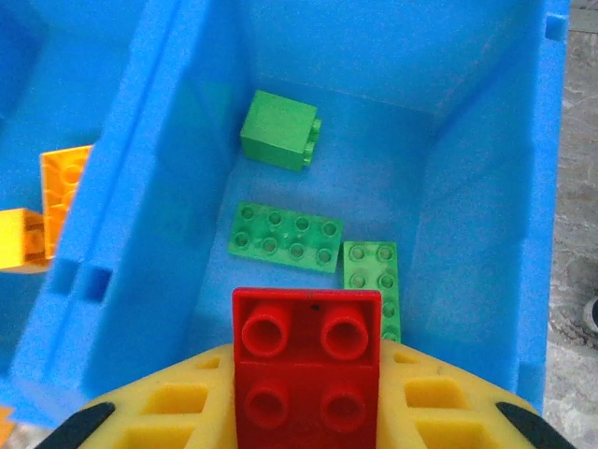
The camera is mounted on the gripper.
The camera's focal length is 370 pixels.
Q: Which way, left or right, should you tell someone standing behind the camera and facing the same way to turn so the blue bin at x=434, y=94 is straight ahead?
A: right
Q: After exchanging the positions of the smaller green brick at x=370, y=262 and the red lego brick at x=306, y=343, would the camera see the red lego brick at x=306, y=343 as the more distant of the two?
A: yes
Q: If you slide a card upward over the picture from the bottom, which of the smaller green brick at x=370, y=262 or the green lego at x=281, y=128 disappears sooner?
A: the smaller green brick
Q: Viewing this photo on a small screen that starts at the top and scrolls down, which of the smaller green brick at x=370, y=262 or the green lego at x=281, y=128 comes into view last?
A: the smaller green brick
